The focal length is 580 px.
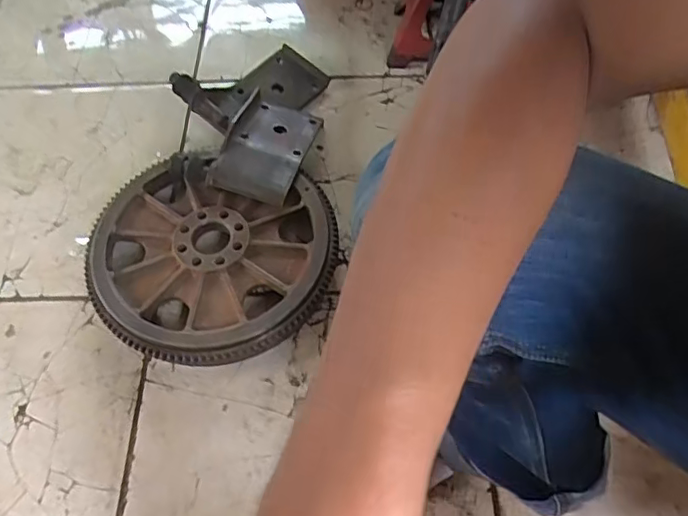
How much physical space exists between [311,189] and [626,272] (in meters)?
0.519

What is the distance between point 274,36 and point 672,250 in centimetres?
78.9

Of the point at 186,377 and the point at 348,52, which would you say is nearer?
the point at 186,377

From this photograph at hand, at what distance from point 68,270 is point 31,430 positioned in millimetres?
205

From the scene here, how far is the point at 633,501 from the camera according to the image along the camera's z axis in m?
0.616

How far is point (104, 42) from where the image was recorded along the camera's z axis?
3.106ft

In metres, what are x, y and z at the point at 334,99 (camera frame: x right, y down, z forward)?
(-0.014, -0.241, 0.879)

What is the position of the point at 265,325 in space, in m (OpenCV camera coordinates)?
(-0.092, 0.079, 0.678)

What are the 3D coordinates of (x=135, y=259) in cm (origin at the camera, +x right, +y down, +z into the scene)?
(-26.9, 0.2, 74.7)

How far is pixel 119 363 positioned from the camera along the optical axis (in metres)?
0.703

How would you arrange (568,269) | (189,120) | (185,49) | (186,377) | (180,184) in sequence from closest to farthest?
(568,269), (186,377), (180,184), (189,120), (185,49)

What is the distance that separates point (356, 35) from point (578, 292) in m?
0.760

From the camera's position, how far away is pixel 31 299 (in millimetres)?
745

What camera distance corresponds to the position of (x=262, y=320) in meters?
0.678

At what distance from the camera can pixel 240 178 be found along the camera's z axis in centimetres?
75.3

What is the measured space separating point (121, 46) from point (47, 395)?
56.3 centimetres

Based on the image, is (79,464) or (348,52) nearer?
(79,464)

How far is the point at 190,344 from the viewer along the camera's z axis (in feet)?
2.189

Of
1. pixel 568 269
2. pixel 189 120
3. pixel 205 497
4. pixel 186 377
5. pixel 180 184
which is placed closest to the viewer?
pixel 568 269

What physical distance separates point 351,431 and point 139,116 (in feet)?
2.731

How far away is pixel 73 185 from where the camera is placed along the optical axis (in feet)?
2.702

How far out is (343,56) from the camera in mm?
911

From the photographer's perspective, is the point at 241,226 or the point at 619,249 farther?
the point at 241,226
